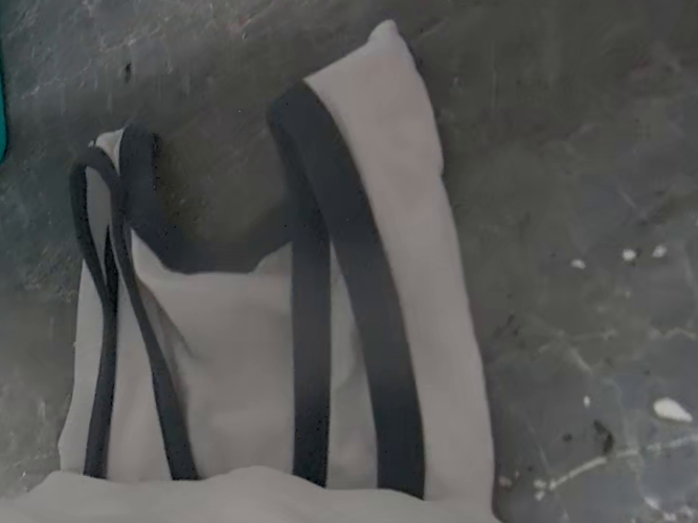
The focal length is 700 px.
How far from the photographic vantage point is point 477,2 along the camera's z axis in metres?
0.296

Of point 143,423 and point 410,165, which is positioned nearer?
point 410,165

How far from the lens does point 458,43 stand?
297 mm

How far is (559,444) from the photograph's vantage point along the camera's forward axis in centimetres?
26.2

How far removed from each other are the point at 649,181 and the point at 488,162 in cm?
4.7

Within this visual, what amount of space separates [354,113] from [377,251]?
0.179 feet

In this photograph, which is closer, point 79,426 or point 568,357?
point 568,357

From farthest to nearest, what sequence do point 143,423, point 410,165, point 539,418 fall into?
point 143,423
point 410,165
point 539,418

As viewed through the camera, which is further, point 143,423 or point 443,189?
point 143,423

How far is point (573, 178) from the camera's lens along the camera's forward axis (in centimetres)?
27.5

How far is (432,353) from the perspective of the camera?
0.276 m

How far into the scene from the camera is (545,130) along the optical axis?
0.281 metres

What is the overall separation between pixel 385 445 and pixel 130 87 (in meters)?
0.210

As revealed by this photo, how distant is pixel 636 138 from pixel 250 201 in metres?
0.136

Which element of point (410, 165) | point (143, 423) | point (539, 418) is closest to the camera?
point (539, 418)

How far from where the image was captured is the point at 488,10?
295mm

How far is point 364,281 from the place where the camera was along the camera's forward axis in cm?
27.3

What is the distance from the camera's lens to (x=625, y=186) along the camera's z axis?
10.62 inches

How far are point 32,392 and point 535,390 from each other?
0.792 feet

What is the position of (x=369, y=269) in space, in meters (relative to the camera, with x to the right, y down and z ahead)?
(0.005, 0.004, 0.274)

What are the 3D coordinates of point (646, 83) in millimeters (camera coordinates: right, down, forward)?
(85, -49, 273)

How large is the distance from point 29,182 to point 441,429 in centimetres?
25.0

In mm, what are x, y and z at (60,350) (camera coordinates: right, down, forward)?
(-150, 42, 346)
